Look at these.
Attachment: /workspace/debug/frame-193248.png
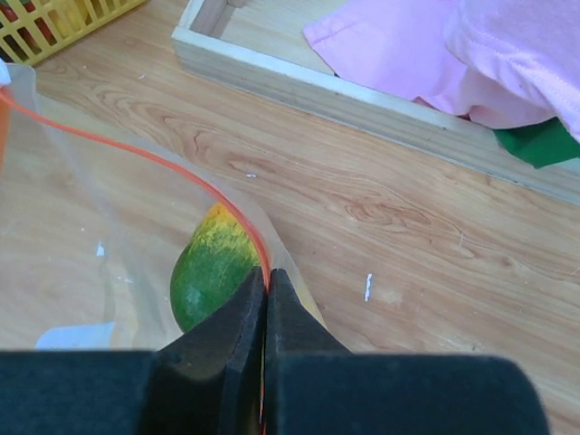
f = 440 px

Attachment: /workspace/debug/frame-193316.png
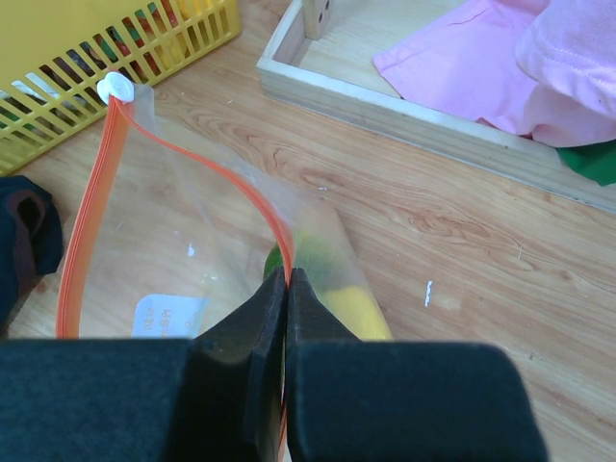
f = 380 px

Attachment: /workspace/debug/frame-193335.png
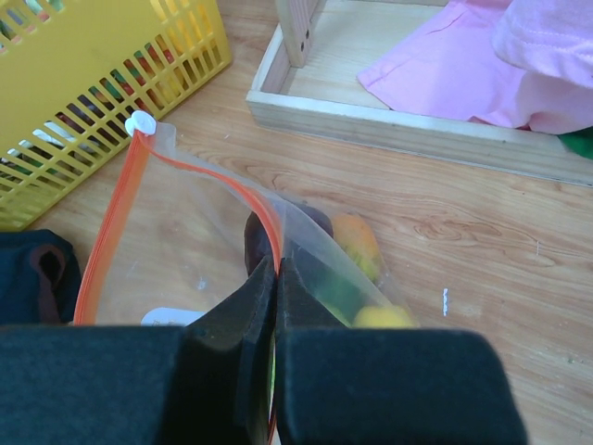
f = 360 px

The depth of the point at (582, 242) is 13.3 inches.
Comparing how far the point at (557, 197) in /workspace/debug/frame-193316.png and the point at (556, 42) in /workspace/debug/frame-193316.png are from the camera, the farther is the point at (557, 197) in /workspace/debug/frame-193316.png.
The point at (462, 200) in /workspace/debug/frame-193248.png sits 16.9 inches from the camera.
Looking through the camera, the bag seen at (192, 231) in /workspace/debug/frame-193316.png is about 16.3 inches away.
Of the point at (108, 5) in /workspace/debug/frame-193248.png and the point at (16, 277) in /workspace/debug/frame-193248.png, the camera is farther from the point at (108, 5) in /workspace/debug/frame-193248.png.
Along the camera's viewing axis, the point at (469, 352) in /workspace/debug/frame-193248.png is 15.3 inches out.
